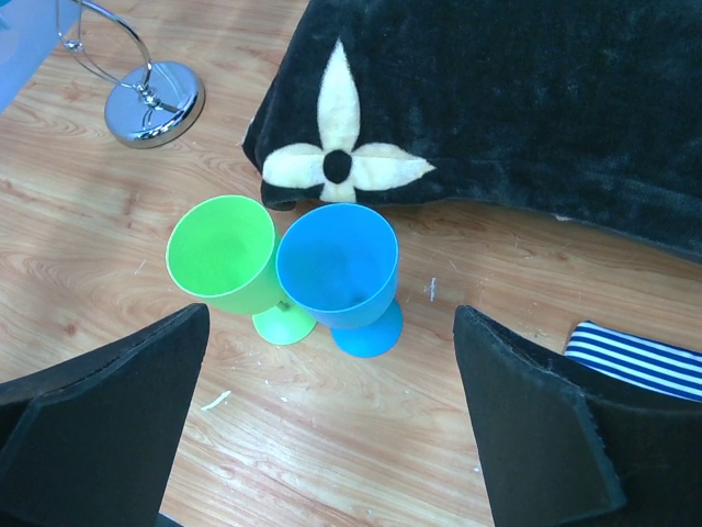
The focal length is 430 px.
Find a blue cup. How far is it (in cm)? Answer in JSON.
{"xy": [337, 269], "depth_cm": 36.7}
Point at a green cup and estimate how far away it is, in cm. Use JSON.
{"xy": [225, 257], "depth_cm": 37.3}
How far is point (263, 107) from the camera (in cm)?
41.5
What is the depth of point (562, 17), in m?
0.271
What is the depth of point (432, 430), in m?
0.391
